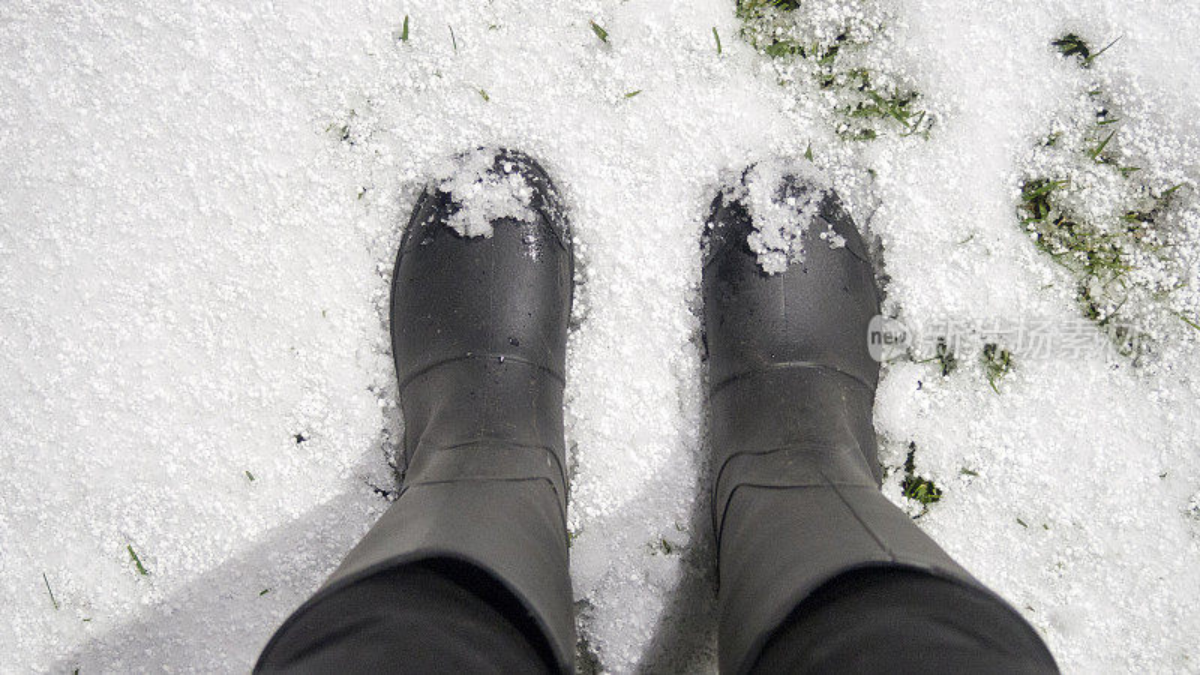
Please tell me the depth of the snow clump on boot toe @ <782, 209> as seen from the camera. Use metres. about 0.525 metres
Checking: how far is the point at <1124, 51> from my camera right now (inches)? about 20.9 inches
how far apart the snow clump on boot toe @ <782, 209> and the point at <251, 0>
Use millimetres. about 334 millimetres
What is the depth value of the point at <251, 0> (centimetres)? about 52.8 centimetres
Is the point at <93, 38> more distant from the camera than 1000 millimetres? no
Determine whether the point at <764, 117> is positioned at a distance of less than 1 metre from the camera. yes
